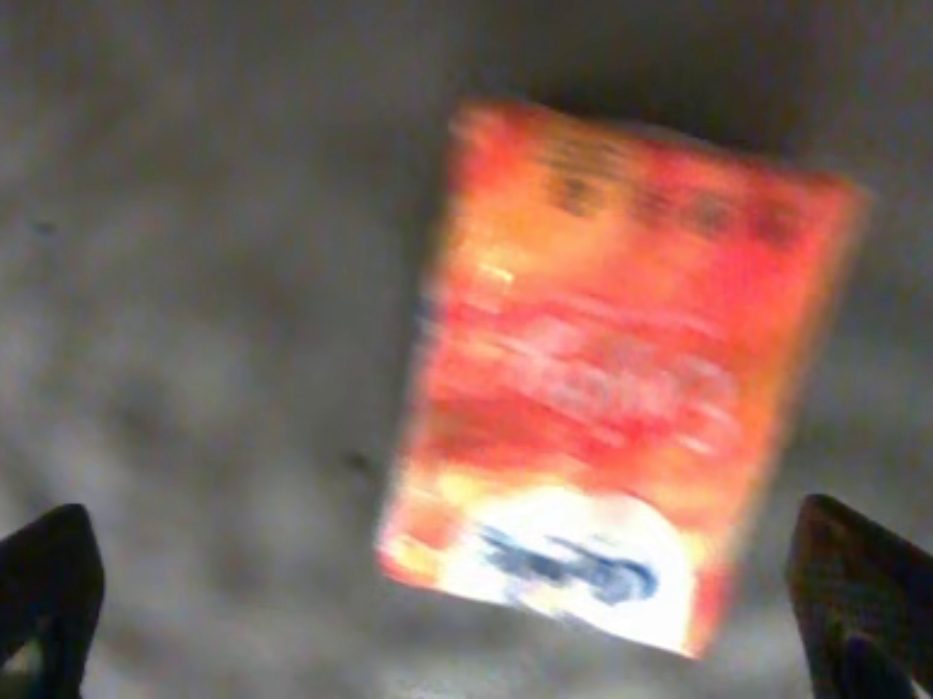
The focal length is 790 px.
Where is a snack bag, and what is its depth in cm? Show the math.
Position in the image: (632, 278)
Endpoints: (423, 333), (783, 422)
Size in pixels = sqrt((783 - 423)^2 + (422 - 333)^2) = 371 px
Real size: about 4.9 cm
Distance from the camera = focal length * real size / size in pixels = 790 * 4.9 / 371 = 10.4 cm
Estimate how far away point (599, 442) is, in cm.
10.8
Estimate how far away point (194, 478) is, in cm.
15.4
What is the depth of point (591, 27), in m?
0.122
